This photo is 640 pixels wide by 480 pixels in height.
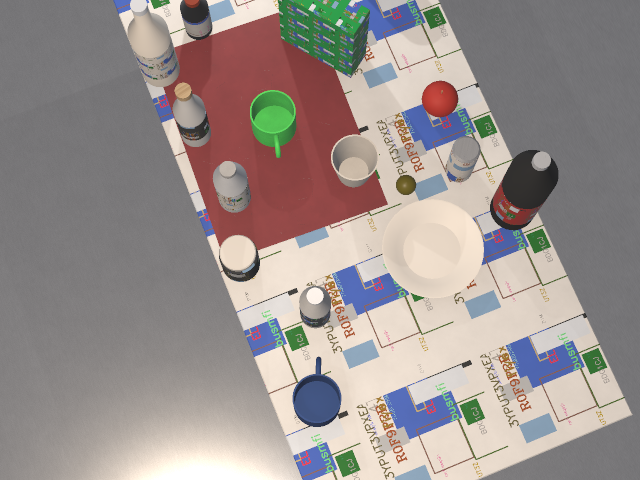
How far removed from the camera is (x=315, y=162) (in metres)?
2.293

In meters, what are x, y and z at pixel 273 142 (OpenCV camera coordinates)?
(-0.091, -0.191, 2.274)

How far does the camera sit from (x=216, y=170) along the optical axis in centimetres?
214.3

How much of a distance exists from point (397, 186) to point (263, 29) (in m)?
0.433

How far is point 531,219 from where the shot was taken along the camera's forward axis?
222.0 cm

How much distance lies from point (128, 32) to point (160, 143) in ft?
3.221

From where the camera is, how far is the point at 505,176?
2.086 meters

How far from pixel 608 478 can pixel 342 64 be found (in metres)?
1.319

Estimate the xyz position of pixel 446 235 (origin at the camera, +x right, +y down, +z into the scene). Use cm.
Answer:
(24.6, -0.9, 225.4)

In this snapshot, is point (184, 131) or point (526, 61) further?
point (526, 61)

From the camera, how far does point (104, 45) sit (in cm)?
318.9

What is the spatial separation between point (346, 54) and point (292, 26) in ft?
0.403

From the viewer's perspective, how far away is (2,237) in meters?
3.059

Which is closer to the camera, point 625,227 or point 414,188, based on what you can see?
point 414,188

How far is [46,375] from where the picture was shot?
297.2 centimetres

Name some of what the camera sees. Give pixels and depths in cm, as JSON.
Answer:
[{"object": "bottle", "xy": [191, 116], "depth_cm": 215.1}, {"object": "mug", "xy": [273, 119], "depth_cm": 231.0}]

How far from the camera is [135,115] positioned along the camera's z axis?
314.1cm
